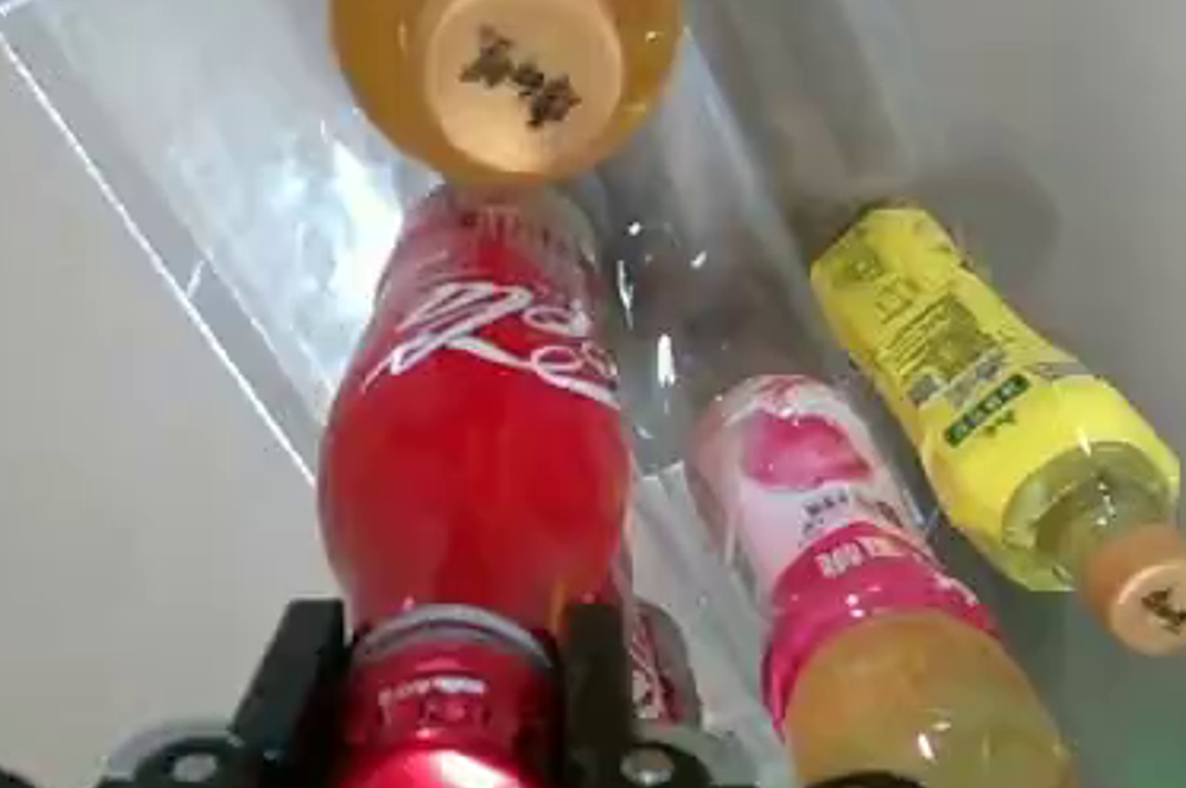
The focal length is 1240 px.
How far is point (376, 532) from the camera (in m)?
0.173
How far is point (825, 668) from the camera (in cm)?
31.6
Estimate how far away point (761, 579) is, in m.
0.363
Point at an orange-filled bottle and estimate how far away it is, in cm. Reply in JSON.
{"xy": [888, 668], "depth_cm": 30.7}
